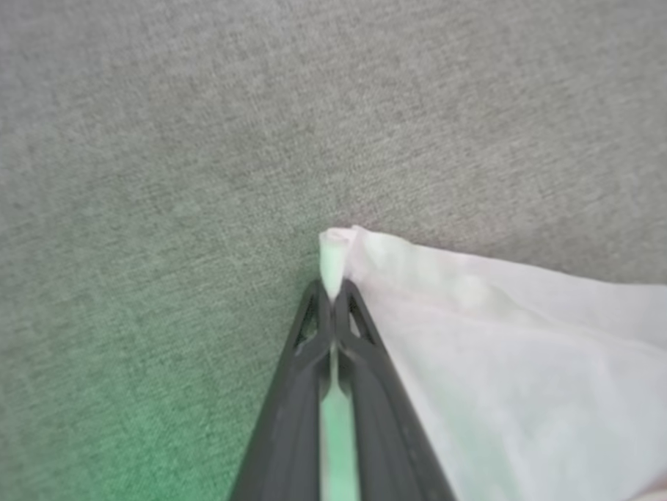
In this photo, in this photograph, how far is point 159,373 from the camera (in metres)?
0.108

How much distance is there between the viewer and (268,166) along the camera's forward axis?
111 millimetres

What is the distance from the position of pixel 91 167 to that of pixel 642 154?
0.183 metres

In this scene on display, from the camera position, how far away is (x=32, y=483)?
0.106 meters

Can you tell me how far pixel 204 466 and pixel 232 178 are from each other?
0.286ft

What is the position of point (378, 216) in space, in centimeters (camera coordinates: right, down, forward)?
(1.4, -1.1, 11.4)

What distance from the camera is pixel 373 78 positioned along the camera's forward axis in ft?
0.375

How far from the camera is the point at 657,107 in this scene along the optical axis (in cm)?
12.5

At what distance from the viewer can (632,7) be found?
125 mm

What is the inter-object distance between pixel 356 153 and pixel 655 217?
0.356ft

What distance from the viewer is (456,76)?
11.7 cm

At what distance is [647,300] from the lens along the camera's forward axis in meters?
0.120

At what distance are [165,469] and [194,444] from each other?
0.039 ft

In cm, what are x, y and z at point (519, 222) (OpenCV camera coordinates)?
(6.1, -0.9, 11.8)

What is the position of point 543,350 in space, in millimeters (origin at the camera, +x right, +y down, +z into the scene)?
(65, 30, 112)

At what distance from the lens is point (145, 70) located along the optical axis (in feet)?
0.355

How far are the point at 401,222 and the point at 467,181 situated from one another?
0.086 ft

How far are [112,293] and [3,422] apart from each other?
1.96 inches
